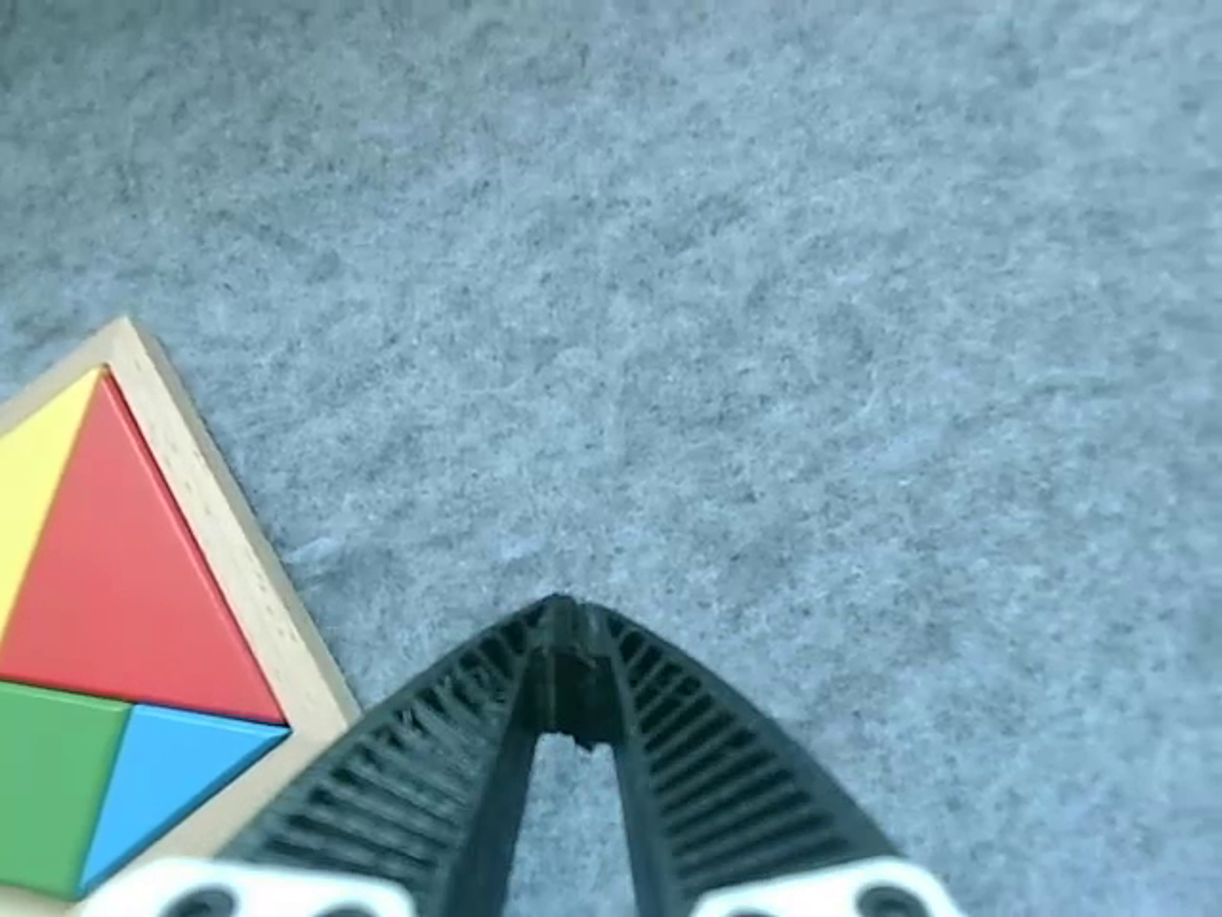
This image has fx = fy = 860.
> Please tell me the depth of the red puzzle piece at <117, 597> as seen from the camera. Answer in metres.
0.175 m, roughly.
